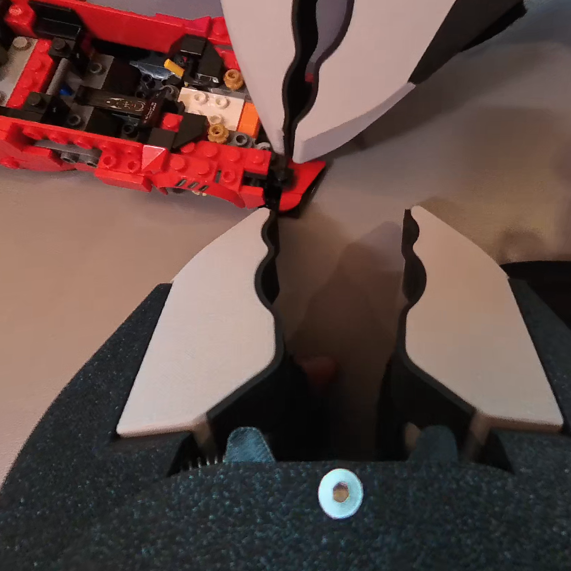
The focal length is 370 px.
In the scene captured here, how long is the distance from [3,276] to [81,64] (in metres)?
0.084

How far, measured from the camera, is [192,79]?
0.135 metres

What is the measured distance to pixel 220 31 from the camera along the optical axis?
0.131 metres

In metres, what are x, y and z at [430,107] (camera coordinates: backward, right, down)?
(-0.152, 0.067, -0.083)

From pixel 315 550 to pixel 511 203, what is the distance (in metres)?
0.150

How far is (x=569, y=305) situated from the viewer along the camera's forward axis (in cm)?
11.9

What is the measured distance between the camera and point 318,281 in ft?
0.471

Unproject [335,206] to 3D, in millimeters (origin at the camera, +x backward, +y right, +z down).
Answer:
(-147, 22, -34)

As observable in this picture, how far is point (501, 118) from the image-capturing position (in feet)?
0.491

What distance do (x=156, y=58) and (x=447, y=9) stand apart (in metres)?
0.123

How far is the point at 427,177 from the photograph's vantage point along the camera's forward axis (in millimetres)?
147

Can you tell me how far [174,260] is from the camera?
14.7cm

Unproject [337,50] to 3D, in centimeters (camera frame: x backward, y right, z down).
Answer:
(-9.2, 1.5, -6.5)

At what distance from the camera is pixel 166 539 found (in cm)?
5.4

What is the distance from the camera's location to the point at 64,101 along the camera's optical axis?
144 mm
